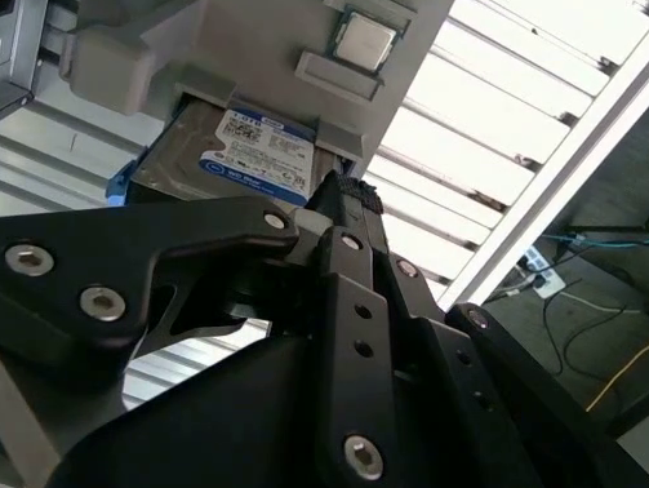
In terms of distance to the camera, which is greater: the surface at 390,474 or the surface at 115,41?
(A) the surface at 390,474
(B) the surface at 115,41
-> B
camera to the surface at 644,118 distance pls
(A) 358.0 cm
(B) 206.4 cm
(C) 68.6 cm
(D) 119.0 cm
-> D
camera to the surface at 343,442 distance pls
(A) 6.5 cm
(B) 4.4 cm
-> A
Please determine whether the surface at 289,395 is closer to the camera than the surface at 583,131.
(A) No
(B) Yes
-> B
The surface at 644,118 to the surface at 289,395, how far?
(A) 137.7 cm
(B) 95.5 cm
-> A
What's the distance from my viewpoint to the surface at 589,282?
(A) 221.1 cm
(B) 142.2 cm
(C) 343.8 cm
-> B
